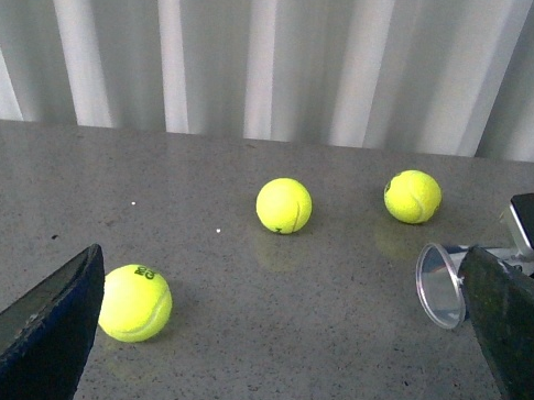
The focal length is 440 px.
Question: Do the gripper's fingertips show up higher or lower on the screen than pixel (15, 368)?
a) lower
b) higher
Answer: b) higher

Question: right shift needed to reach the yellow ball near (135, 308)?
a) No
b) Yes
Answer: a) No

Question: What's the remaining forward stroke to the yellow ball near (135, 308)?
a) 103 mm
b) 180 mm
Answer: b) 180 mm

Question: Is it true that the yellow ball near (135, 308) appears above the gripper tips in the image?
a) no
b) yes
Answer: a) no

